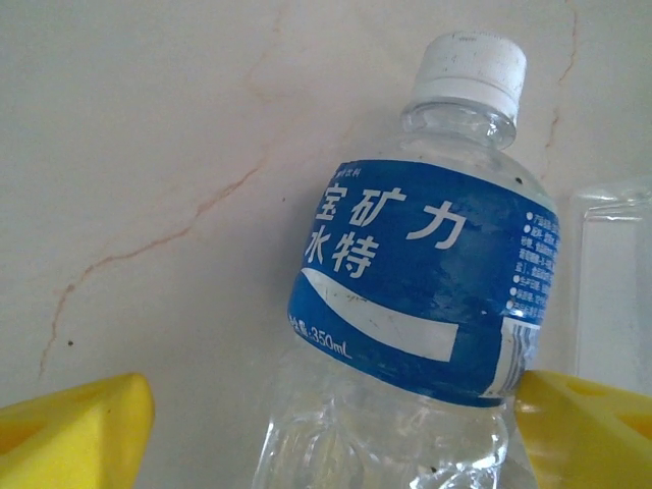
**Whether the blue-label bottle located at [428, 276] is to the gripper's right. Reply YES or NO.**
YES.

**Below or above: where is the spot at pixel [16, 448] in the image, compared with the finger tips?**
Below.

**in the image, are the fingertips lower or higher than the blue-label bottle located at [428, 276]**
Lower.

